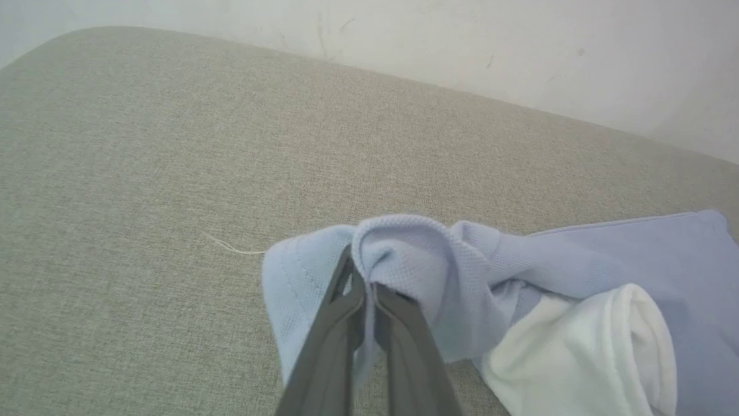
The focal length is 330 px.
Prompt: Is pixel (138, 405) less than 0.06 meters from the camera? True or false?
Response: False

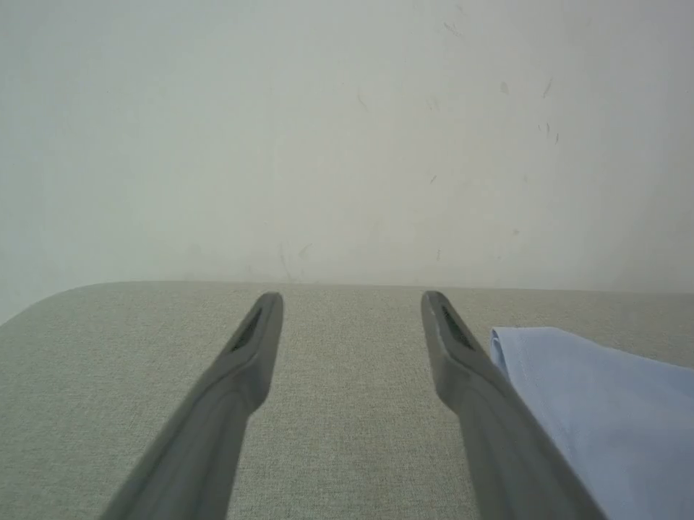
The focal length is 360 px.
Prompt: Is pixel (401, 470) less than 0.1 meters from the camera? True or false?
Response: False

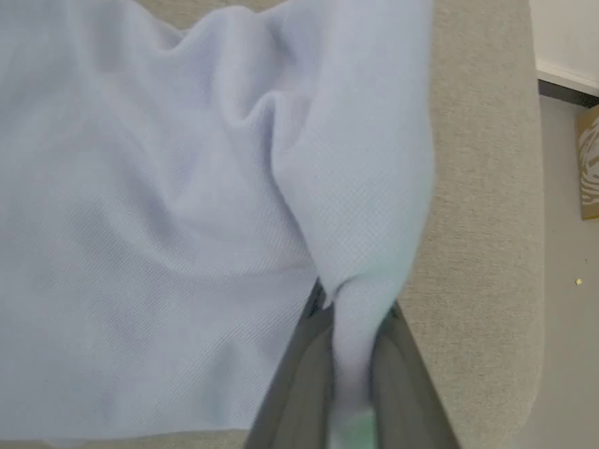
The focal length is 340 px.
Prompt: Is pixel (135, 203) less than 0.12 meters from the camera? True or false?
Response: False

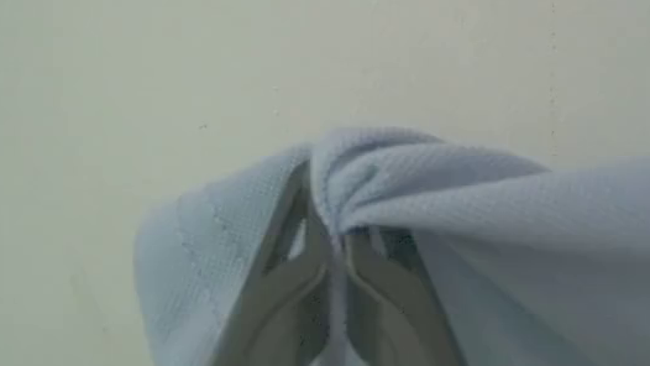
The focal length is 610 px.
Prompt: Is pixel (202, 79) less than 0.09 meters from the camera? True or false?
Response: False

